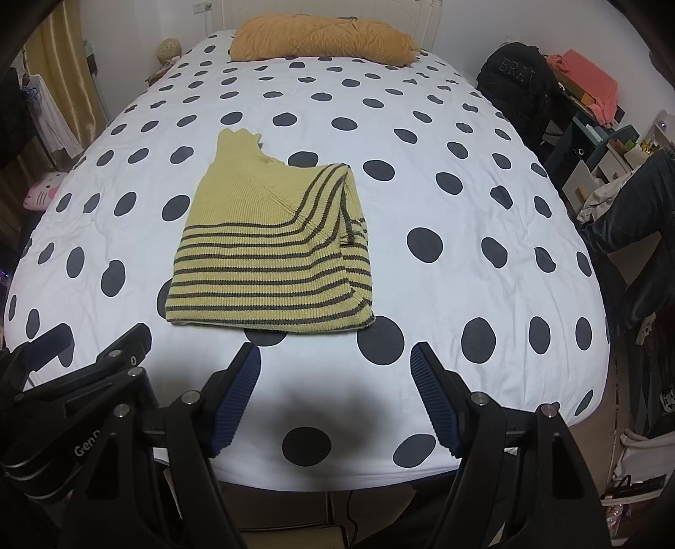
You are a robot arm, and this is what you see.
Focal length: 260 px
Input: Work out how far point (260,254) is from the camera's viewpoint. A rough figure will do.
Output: Approx. 0.31 m
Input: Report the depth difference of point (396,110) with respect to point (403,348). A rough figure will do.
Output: Approx. 0.29 m
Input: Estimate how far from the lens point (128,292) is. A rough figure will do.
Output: Approx. 0.31 m
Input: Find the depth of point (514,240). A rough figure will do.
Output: Approx. 0.42 m
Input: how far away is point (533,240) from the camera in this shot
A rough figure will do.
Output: Approx. 0.42 m
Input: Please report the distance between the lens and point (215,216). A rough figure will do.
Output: Approx. 0.32 m
